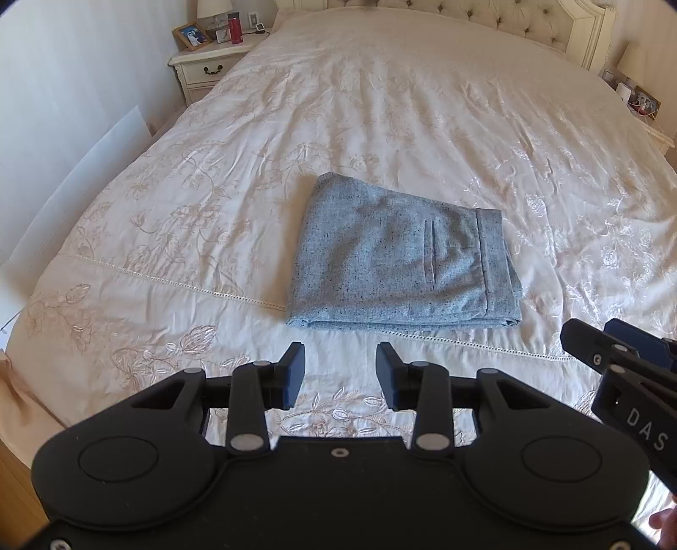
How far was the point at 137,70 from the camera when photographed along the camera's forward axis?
1101 mm

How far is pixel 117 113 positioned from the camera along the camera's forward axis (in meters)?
1.090

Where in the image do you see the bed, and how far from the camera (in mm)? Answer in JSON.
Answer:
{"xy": [381, 105], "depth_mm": 695}

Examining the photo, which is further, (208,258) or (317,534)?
(208,258)

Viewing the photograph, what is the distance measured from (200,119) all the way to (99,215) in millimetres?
376

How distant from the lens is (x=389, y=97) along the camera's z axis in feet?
2.383

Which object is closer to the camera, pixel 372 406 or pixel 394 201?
pixel 372 406

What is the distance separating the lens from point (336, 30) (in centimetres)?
106.0

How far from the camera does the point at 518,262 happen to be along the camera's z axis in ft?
1.450

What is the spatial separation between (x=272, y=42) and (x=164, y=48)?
79.2 centimetres

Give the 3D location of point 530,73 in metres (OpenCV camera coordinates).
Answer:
(0.753, -0.830, 0.902)

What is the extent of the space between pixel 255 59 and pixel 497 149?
91.0 cm

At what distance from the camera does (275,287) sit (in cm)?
42.4

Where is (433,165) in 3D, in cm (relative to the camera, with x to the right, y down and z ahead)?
(17.2, -21.8, 56.1)

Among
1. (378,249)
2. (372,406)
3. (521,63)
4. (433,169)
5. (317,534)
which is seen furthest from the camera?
(521,63)

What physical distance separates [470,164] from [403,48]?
75.3cm

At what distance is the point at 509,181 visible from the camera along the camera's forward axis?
0.542 m

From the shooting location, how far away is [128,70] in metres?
1.034
